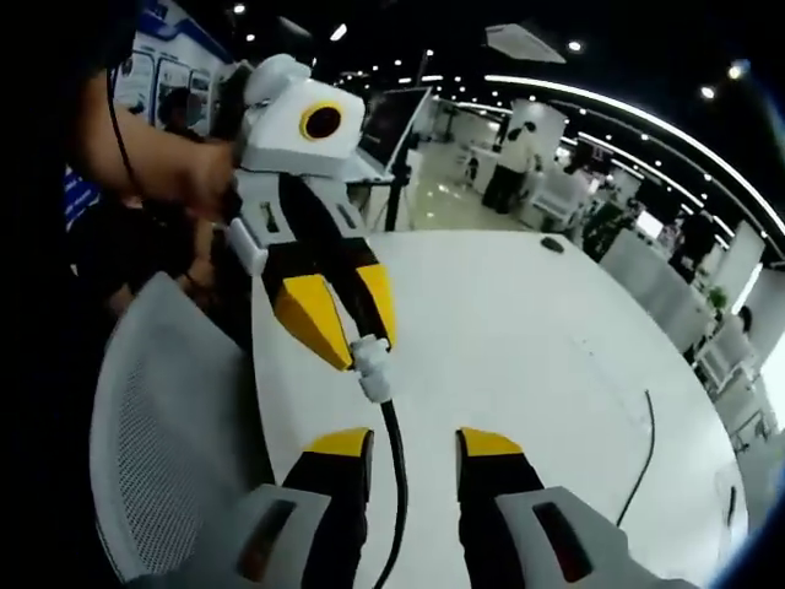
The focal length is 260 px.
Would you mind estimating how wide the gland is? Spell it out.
Sixteen millimetres
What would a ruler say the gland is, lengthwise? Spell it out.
Thirty-four millimetres
